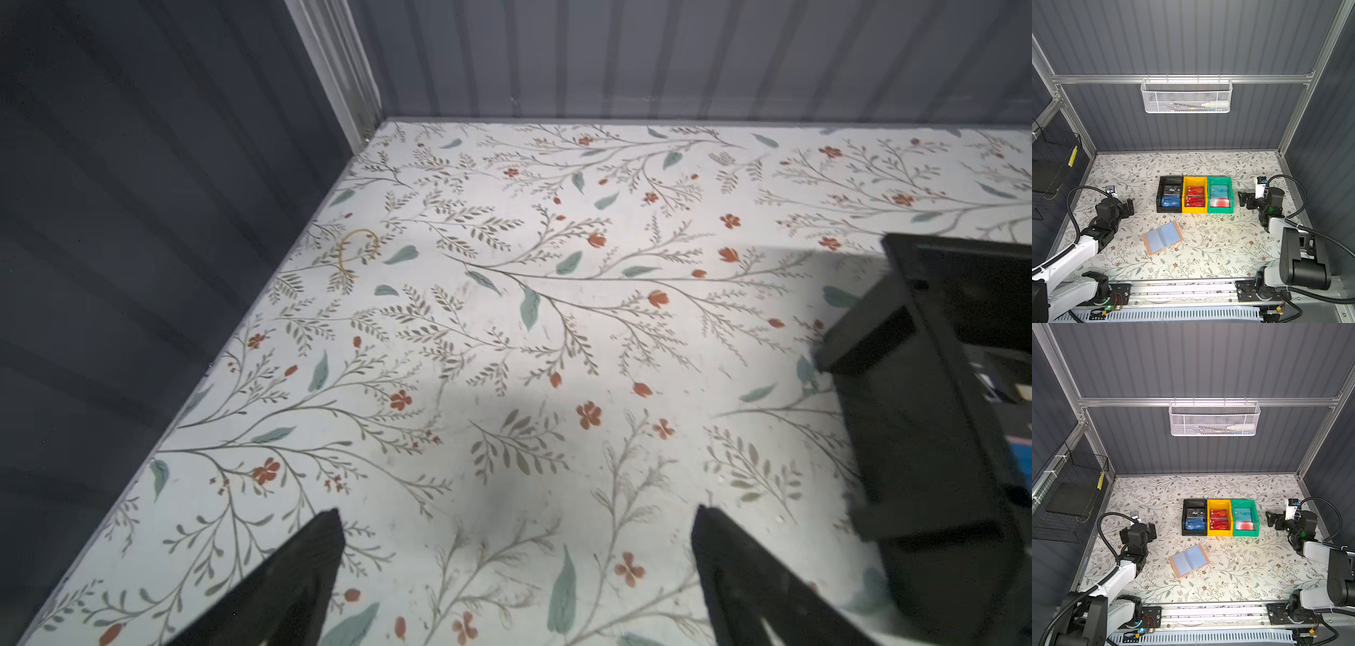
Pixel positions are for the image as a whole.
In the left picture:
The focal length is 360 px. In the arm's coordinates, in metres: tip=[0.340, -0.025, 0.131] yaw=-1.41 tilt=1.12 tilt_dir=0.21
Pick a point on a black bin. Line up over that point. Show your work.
Black bin: at (921, 420)
Where the gripper would land: (533, 575)
Offset right in the image ≈ 0.179 m
Offset up in the image ≈ 0.048 m
Image right, in the arm's axes = (cos(yaw), sin(yaw)) = (cos(-1.41), sin(-1.41)) = (0.160, -0.987)
Image up, in the arm's axes = (-sin(yaw), cos(yaw)) = (0.987, 0.160)
Move = offset right × image right + offset up × image up = 0.179 × (0.160, -0.987) + 0.048 × (0.987, 0.160) = (0.076, -0.169) m
Goal = tip + move = (0.340, -0.025) + (0.076, -0.169) = (0.416, -0.194) m
Length of the move = √(0.076² + (-0.169)²) = 0.185 m
Already lined up (within 0.02 m)? 0.185 ≥ 0.02, so no
